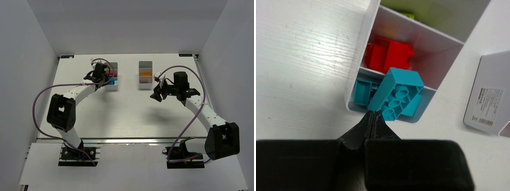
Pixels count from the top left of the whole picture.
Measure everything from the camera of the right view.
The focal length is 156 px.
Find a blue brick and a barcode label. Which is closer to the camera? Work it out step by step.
Blue brick: pixel (361, 91), depth ≈ 20.3 cm
Barcode label: pixel (488, 95), depth ≈ 27.1 cm
Comparison: 20.3 < 27.1
Closer to the camera: blue brick
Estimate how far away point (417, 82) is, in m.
0.142
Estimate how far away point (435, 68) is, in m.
0.190
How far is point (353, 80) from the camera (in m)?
0.156
